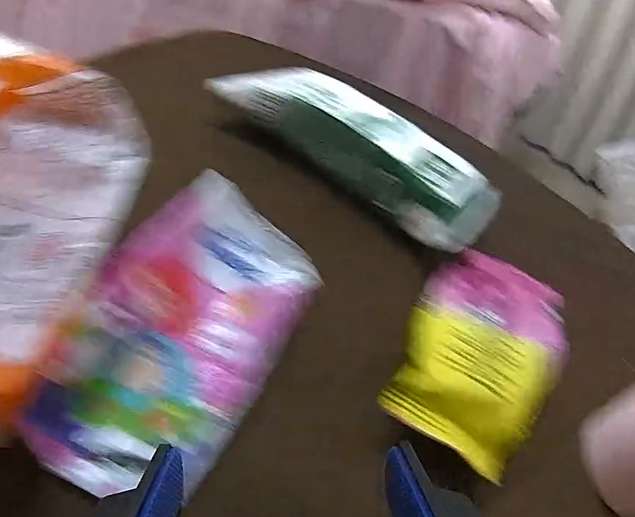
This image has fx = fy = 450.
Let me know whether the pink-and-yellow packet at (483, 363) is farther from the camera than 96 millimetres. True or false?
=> true
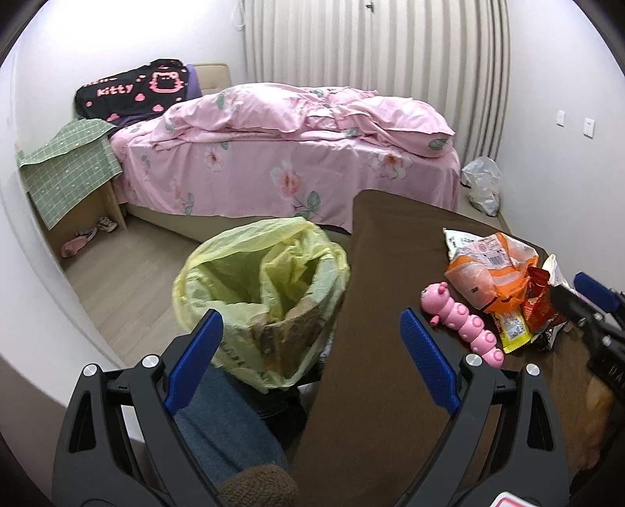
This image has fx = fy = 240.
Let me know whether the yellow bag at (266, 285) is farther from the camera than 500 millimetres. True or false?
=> false
